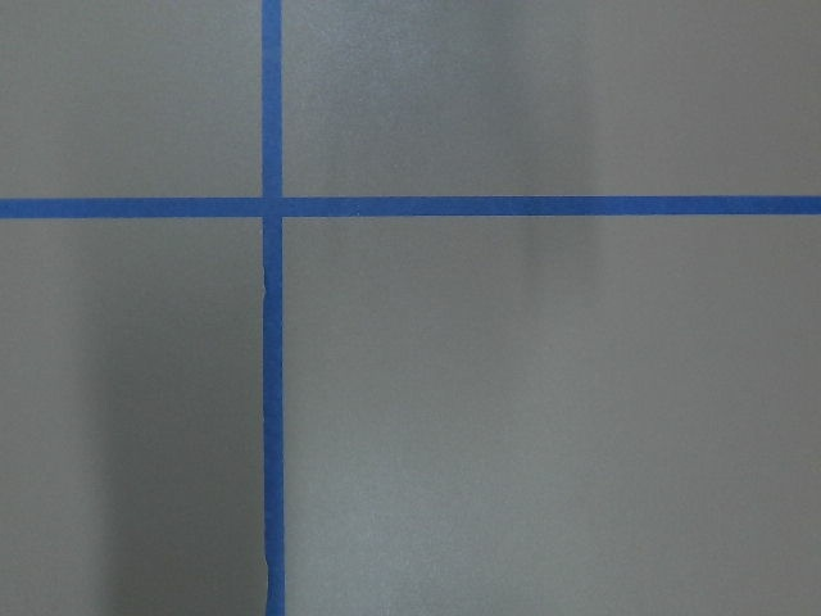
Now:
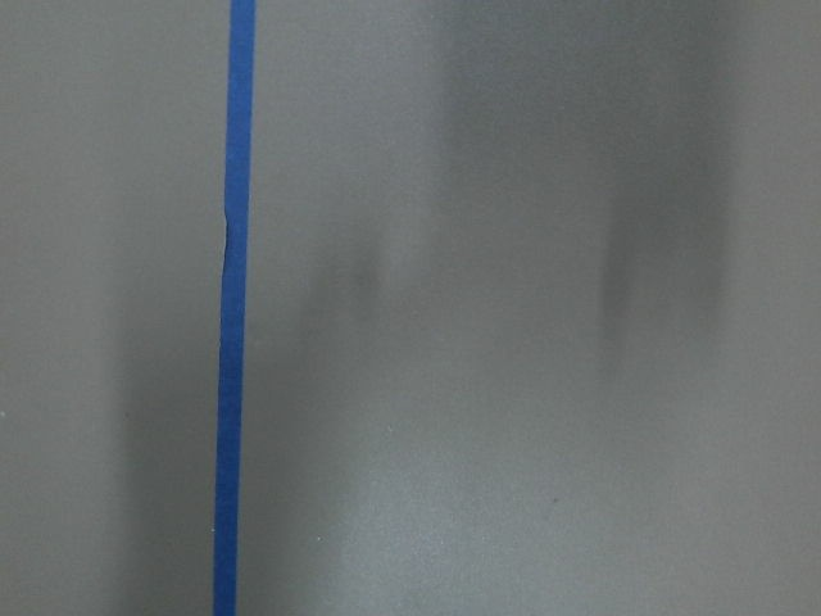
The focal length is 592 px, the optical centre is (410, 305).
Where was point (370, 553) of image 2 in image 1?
out of view
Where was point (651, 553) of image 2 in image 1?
out of view
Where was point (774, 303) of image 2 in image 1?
[675, 584]
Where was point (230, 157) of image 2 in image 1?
[268, 512]
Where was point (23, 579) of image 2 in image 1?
out of view
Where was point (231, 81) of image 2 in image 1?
[266, 456]
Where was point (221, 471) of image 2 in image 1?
out of view
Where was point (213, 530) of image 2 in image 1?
out of view
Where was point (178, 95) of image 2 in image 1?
[225, 469]
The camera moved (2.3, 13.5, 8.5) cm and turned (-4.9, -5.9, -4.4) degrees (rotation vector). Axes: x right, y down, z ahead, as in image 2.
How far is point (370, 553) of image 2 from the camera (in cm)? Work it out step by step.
In image 1: out of view, so can't triangulate
Depth by eye ≈ 25.0 cm
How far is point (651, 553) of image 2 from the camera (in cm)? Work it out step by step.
In image 1: out of view, so can't triangulate
Depth by eye ≈ 24.2 cm
